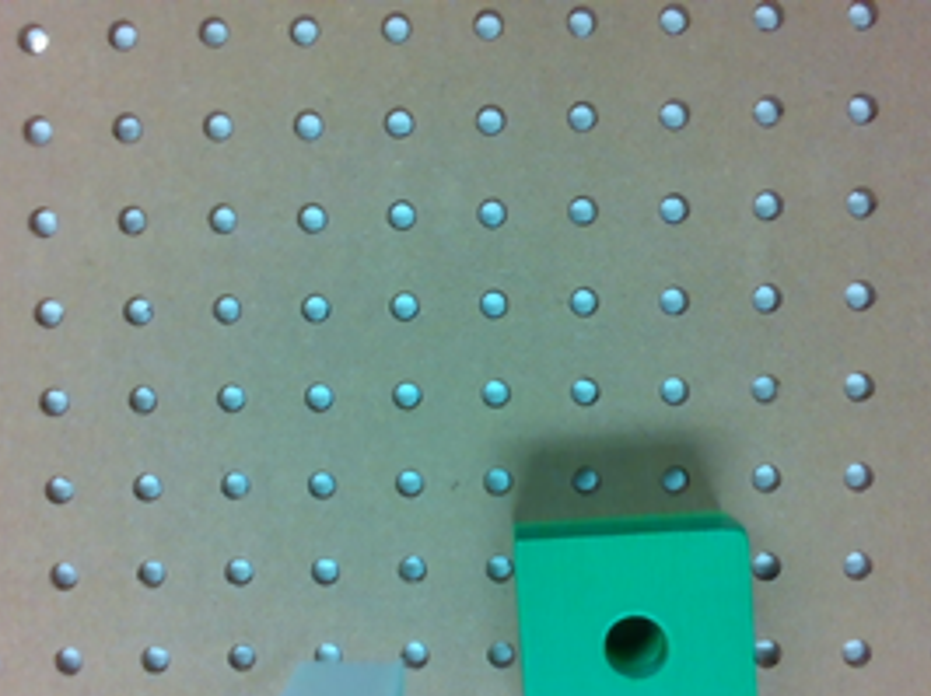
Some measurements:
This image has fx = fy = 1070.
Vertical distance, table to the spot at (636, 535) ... 29 mm
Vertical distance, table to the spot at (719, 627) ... 30 mm
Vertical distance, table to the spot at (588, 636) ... 30 mm
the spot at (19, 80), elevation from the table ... 0 mm
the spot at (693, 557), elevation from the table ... 30 mm
